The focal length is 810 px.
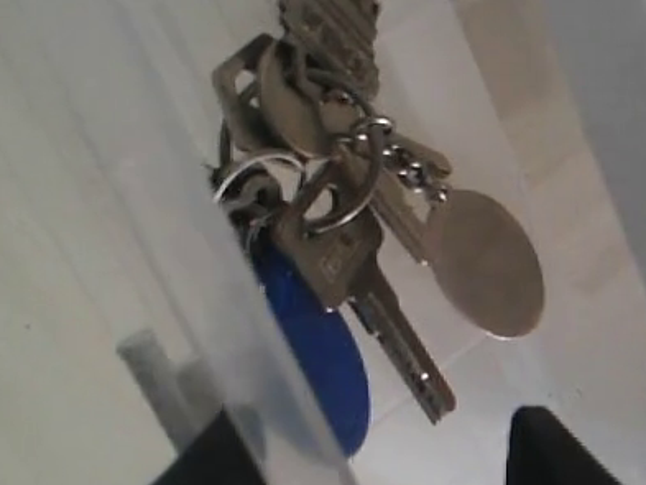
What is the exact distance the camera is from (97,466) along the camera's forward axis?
30.4 cm

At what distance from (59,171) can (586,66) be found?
224 mm

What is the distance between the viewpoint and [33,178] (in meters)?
0.293

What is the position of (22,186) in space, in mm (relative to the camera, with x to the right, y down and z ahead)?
(-102, -19, 291)

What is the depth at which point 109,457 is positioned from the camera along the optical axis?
0.306m

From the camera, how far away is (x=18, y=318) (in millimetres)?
291

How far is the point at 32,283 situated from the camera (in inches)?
11.53

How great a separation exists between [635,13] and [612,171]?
27 mm

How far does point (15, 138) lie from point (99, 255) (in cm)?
4.9

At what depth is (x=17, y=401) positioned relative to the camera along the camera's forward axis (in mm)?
291

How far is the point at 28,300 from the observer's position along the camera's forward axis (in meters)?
0.293

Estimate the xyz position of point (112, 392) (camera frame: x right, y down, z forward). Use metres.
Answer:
(-0.076, 0.055, 0.307)

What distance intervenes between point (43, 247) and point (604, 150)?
22.4 cm

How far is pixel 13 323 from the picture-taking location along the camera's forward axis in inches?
11.43

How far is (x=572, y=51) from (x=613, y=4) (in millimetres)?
11

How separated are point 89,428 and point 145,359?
0.031 metres

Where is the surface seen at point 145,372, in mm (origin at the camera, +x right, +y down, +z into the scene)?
(-66, 49, 313)

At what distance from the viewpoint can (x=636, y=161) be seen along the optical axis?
0.383 ft
